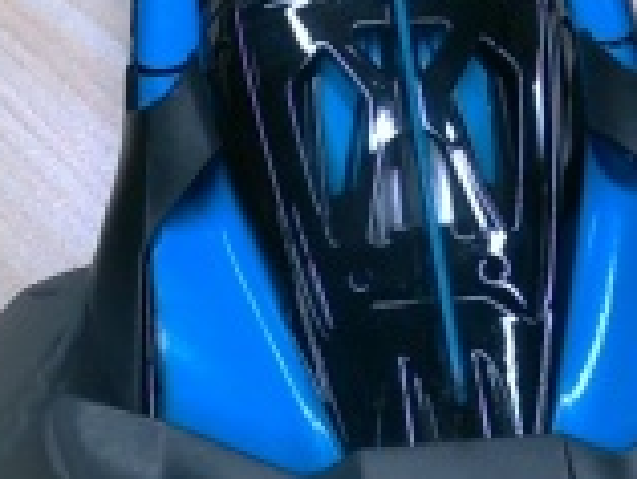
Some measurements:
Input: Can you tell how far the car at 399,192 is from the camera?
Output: About 2.9 in
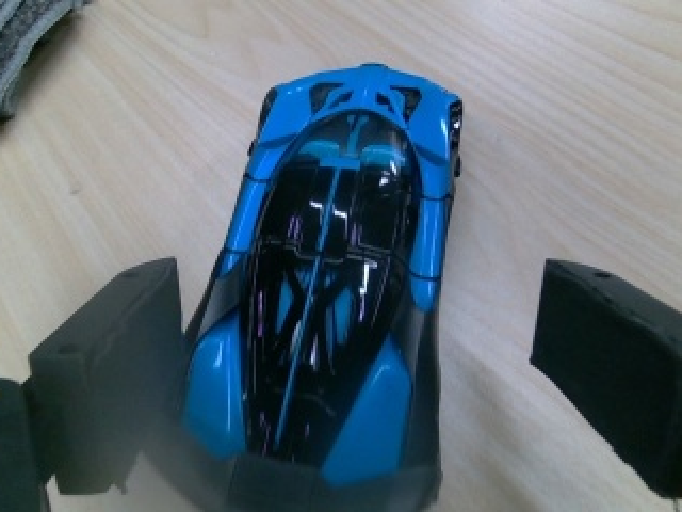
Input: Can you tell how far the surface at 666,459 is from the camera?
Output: About 2.6 in
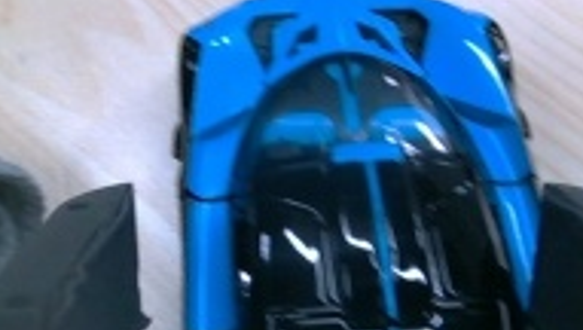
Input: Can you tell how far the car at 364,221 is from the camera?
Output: About 3.9 in
